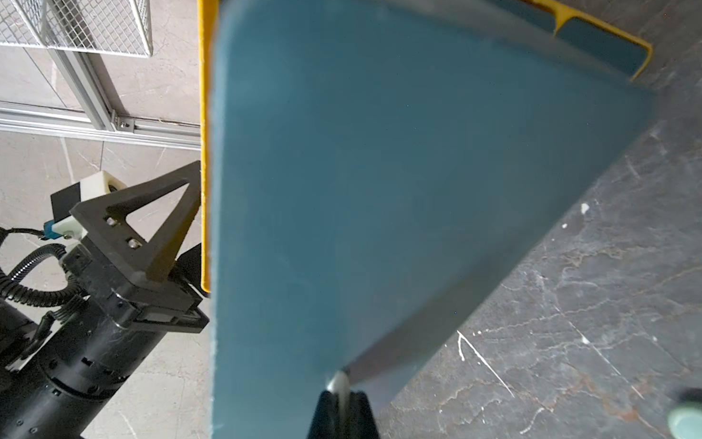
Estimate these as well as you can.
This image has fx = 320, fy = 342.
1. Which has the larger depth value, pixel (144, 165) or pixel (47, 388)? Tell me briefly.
Farther: pixel (144, 165)
